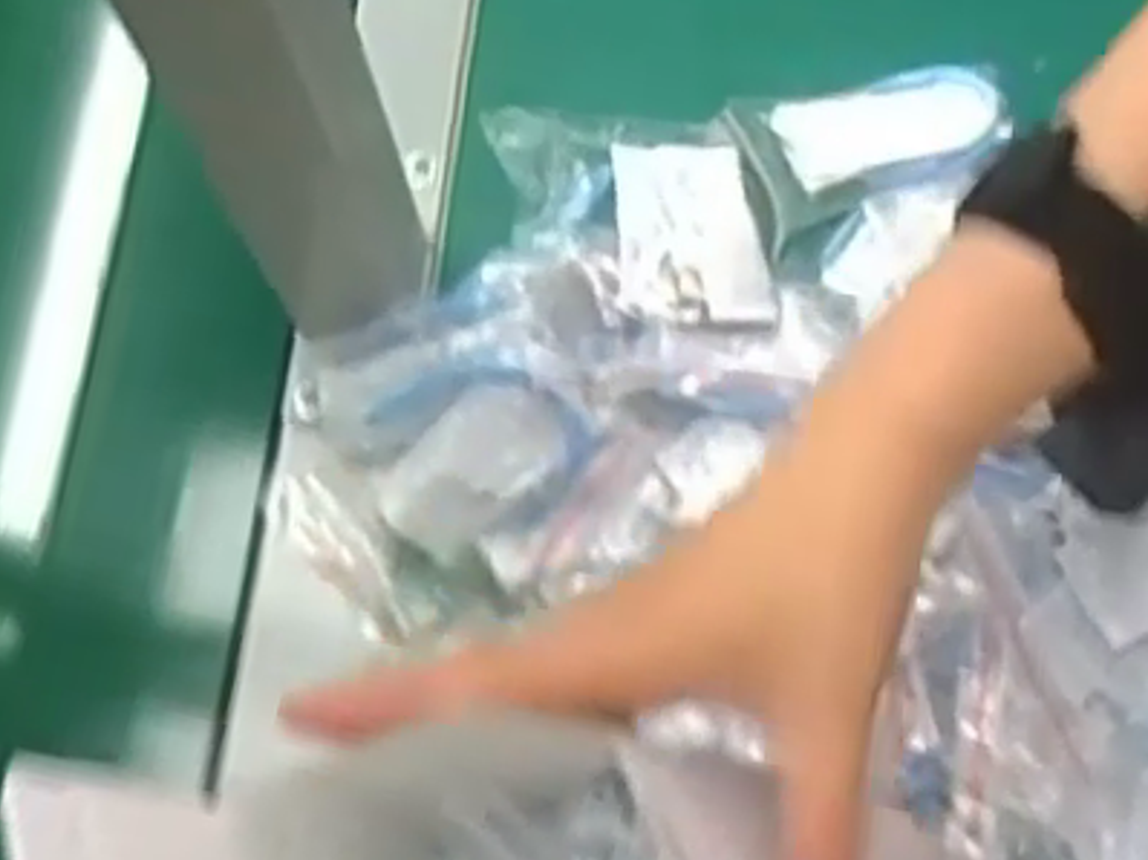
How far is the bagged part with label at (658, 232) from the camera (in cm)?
53.0
